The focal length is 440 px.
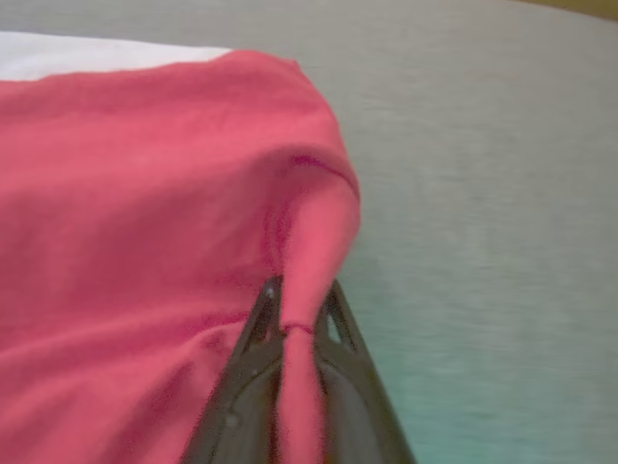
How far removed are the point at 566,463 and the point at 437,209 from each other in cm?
9.3

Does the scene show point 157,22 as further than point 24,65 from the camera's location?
Yes

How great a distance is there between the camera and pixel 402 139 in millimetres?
192

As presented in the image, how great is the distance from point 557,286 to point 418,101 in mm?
102

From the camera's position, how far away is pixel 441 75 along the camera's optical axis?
0.227m

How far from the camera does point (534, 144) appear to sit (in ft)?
0.674

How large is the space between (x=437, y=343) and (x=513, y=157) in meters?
0.101

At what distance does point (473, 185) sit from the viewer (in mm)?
183

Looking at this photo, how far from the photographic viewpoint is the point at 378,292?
14.8 centimetres

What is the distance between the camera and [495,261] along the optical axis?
0.163 metres

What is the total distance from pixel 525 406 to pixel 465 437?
23 millimetres

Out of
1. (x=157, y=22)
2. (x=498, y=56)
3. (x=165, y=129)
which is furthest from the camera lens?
(x=498, y=56)

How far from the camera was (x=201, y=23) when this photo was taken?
8.70 inches

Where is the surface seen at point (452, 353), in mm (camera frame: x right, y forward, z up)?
(46, 140, -39)

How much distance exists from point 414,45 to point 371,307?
0.161 m

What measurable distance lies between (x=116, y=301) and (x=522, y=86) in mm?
220

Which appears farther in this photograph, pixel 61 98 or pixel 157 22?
pixel 157 22

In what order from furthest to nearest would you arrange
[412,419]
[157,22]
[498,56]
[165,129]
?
1. [498,56]
2. [157,22]
3. [165,129]
4. [412,419]

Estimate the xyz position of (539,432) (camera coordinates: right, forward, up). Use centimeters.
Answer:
(7.0, 13.1, -6.1)

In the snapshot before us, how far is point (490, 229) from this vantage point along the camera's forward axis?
17.1 cm

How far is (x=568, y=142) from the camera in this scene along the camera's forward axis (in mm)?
211

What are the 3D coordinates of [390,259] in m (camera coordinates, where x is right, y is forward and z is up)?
(0.029, 0.156, -0.010)

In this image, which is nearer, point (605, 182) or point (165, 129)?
point (165, 129)
